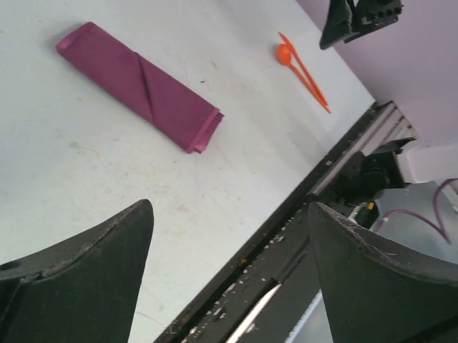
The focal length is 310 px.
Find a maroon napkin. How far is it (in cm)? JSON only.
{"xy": [186, 118], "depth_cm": 48.0}
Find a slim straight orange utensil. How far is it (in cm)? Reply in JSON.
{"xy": [285, 39], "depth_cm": 66.4}
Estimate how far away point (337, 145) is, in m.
0.64
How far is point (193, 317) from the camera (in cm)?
41.9
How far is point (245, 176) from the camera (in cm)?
52.0
